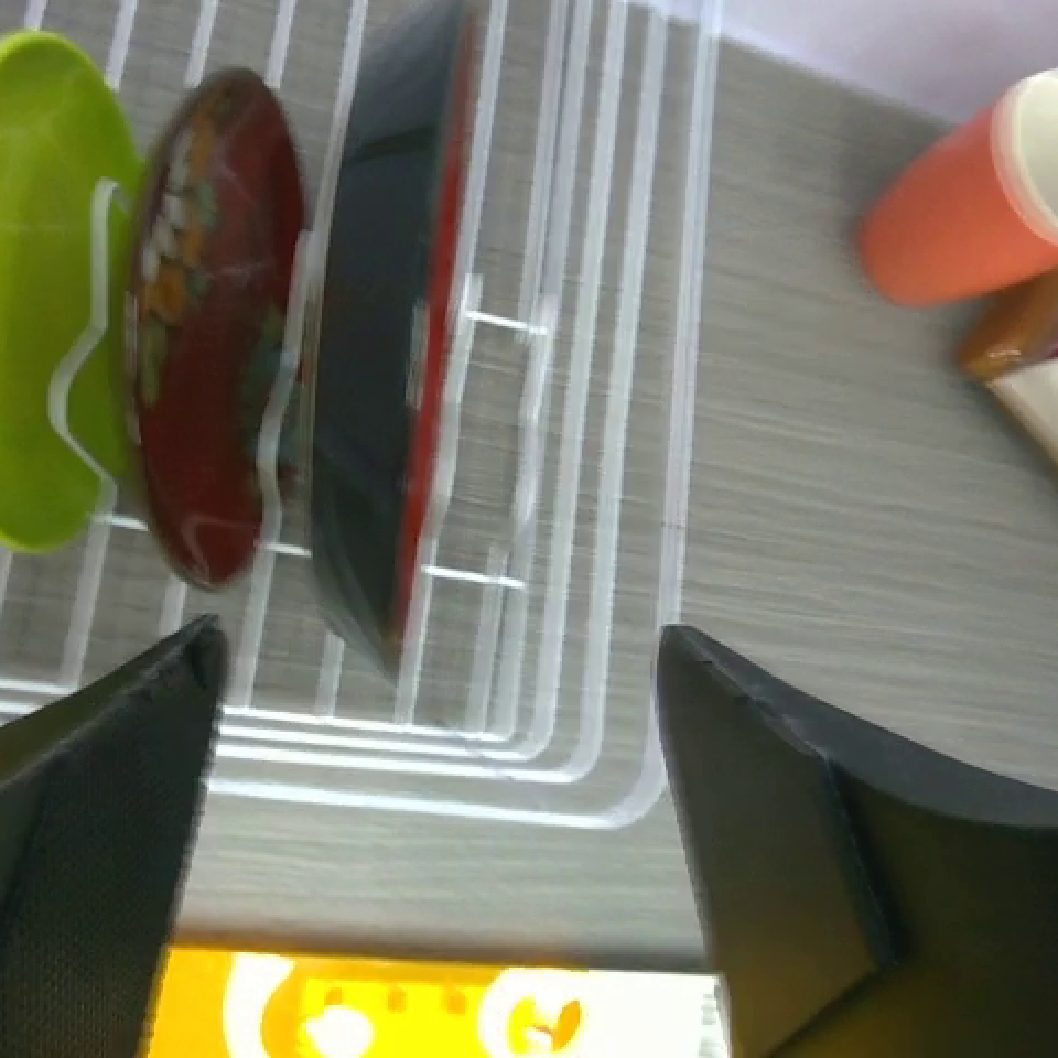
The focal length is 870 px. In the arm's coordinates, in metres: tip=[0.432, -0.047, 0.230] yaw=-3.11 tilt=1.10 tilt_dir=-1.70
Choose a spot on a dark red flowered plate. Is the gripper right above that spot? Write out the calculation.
Dark red flowered plate: at (217, 230)
Going straight down, the gripper lands at: (292, 678)
Offset right in the image ≈ -0.041 m
Offset up in the image ≈ 0.129 m
Image right, in the arm's axes = (cos(yaw), sin(yaw)) = (cos(-3.11), sin(-3.11)) = (-1.000, -0.032)
Image up, in the arm's axes = (-sin(yaw), cos(yaw)) = (0.032, -1.000)
Move = offset right × image right + offset up × image up = -0.041 × (-1.000, -0.032) + 0.129 × (0.032, -1.000) = (0.045, -0.128) m
Goal = tip + move = (0.432, -0.047) + (0.045, -0.128) = (0.477, -0.175) m
Length of the move = √(0.045² + (-0.128)²) = 0.136 m
Lined up (within 0.02 m)? 0.136 ≥ 0.02, so no
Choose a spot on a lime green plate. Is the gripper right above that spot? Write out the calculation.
Lime green plate: at (31, 126)
Going straight down, the gripper lands at: (292, 678)
Offset right in the image ≈ -0.090 m
Offset up in the image ≈ 0.140 m
Image right, in the arm's axes = (cos(yaw), sin(yaw)) = (cos(-3.11), sin(-3.11)) = (-1.000, -0.032)
Image up, in the arm's axes = (-sin(yaw), cos(yaw)) = (0.032, -1.000)
Move = offset right × image right + offset up × image up = -0.090 × (-1.000, -0.032) + 0.140 × (0.032, -1.000) = (0.094, -0.137) m
Goal = tip + move = (0.432, -0.047) + (0.094, -0.137) = (0.526, -0.184) m
Length of the move = √(0.094² + (-0.137)²) = 0.166 m
Lined up (within 0.02 m)? 0.166 ≥ 0.02, so no
